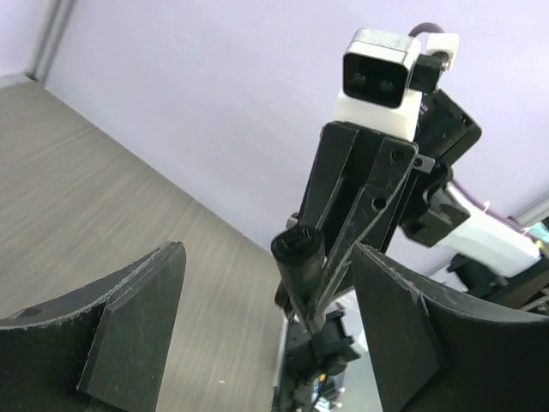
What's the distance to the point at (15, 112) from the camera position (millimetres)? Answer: 611 millimetres
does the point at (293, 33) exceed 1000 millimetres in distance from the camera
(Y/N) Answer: N
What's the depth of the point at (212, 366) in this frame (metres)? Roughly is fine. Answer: 0.53 metres
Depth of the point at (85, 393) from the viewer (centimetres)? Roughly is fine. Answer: 7 centimetres
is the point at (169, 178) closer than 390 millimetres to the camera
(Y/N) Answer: N
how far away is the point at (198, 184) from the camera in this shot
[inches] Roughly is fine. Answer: 32 inches
